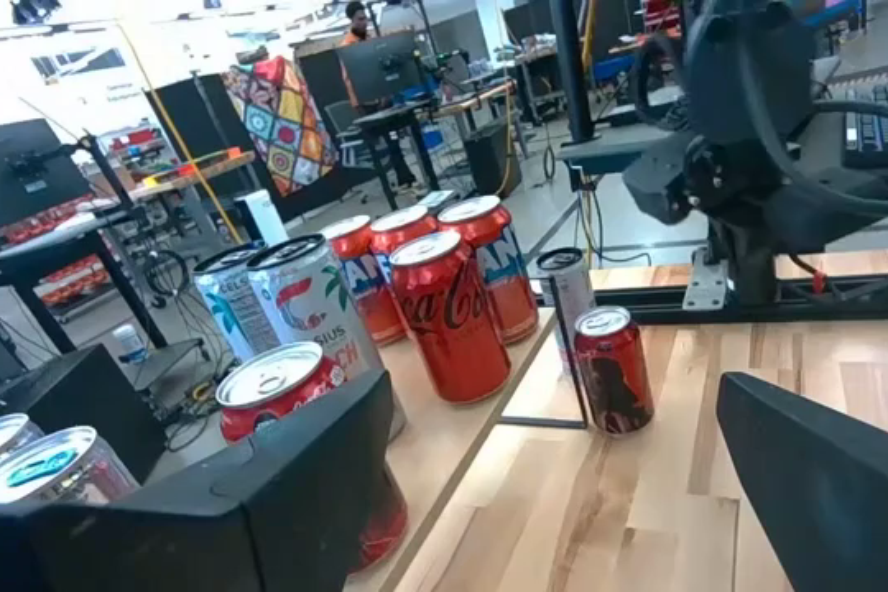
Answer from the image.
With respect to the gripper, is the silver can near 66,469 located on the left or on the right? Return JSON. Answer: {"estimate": "left"}
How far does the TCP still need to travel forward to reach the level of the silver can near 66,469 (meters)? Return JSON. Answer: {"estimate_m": 0.081}
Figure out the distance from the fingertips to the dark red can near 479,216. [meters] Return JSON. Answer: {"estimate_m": 0.340}
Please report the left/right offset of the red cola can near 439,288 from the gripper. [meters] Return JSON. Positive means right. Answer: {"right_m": -0.058}
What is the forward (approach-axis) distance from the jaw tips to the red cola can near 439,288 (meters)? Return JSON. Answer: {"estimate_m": 0.255}
